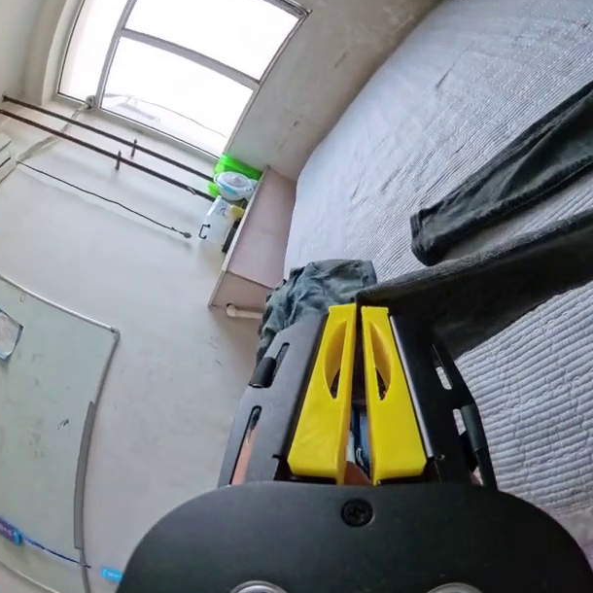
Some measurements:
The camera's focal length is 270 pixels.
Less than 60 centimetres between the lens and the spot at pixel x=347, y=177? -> No.
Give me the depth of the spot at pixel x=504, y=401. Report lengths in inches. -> 9.8
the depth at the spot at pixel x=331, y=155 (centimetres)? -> 151.1
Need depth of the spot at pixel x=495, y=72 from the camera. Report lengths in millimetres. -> 434
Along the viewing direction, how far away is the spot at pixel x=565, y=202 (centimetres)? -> 23.6
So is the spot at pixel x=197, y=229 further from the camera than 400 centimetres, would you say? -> No.
